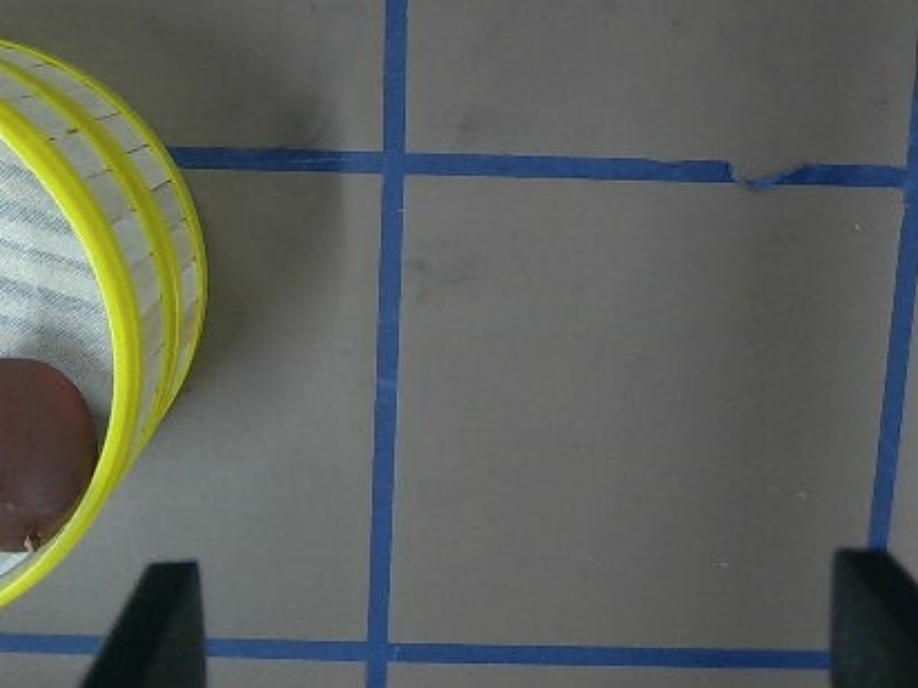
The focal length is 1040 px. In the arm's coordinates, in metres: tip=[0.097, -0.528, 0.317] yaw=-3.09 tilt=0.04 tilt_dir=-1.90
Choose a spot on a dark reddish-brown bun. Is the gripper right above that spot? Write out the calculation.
Dark reddish-brown bun: pixel (18, 446)
Going straight down, the gripper lands at: (451, 268)
Gap right in the image ~ -0.153 m
Gap up in the image ~ -0.039 m
Image right, in the arm's axes = (cos(yaw), sin(yaw)) = (cos(-3.09), sin(-3.09)) = (-0.999, -0.052)
Image up, in the arm's axes = (-sin(yaw), cos(yaw)) = (0.052, -0.999)
Move = gap right * image right + gap up * image up = -0.153 * (-0.999, -0.052) + (-0.039) * (0.052, -0.999) = (0.151, 0.047) m
Goal = tip + move = (0.097, -0.528) + (0.151, 0.047) = (0.248, -0.481) m
Length of the move = sqrt(0.151**2 + 0.047**2) = 0.158 m
Lined up (within 0.02 m)? 0.158 >= 0.02, so no
